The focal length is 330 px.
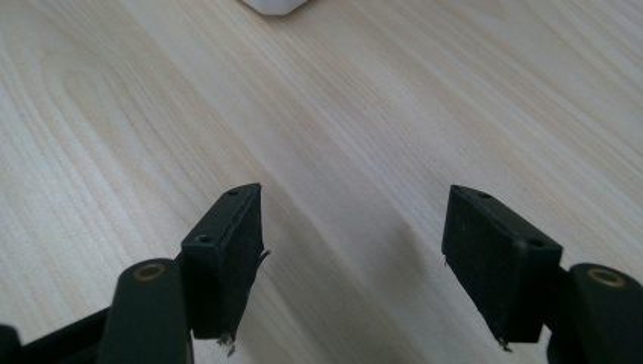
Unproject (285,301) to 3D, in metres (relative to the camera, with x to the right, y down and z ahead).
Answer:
(-0.012, 0.041, 0.112)

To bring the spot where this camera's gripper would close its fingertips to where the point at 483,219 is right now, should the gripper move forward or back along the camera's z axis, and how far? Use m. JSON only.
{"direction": "back", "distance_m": 0.035}

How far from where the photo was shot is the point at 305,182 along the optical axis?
0.409 feet

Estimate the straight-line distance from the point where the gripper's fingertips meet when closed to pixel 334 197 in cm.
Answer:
1.2

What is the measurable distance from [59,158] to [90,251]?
0.124ft

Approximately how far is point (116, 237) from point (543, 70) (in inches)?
7.45

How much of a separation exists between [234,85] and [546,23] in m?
0.150

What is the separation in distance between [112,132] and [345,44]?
0.331 feet

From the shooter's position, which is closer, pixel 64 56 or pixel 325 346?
pixel 325 346

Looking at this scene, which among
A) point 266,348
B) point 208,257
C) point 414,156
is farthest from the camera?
point 414,156

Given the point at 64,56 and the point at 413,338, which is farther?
the point at 64,56

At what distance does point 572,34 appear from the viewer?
0.512 ft

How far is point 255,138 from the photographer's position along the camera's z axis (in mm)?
128

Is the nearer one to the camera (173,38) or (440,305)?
(440,305)

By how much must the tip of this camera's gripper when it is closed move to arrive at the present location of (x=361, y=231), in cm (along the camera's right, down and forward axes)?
(0.6, 1.2, 0.9)

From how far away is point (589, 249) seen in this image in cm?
12.5

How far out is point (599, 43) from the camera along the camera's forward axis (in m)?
0.155

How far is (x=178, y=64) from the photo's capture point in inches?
5.34

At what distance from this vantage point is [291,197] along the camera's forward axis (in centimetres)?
12.3

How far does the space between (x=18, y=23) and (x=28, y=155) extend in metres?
0.061

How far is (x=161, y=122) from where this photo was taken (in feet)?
0.419

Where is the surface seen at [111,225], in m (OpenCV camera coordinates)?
(-0.074, 0.015, 0.115)

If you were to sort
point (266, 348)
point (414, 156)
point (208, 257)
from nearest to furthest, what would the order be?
point (208, 257), point (266, 348), point (414, 156)

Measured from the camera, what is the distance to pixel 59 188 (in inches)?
4.63

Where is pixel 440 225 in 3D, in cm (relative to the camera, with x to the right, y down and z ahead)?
(4.5, 1.6, 12.4)

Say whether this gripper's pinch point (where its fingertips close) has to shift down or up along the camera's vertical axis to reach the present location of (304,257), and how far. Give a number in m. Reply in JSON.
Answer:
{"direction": "down", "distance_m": 0.020}

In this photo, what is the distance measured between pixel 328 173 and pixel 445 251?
0.166 feet
